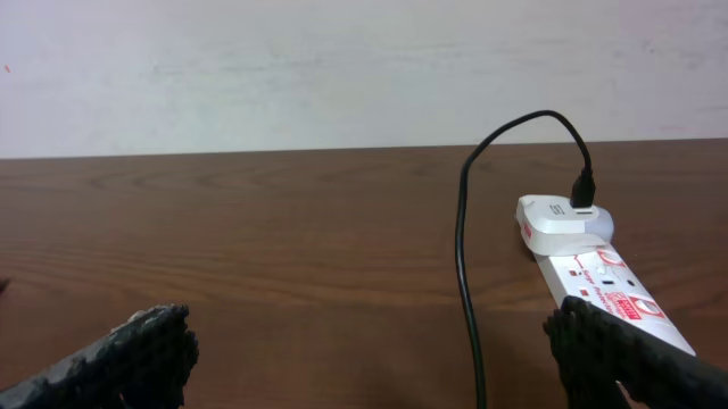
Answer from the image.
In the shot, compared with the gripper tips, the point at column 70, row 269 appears higher.
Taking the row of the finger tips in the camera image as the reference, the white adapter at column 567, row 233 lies above it.
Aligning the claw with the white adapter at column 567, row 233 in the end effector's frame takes 171mm to the right and 80mm down.
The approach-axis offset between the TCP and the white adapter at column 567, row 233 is 198mm.
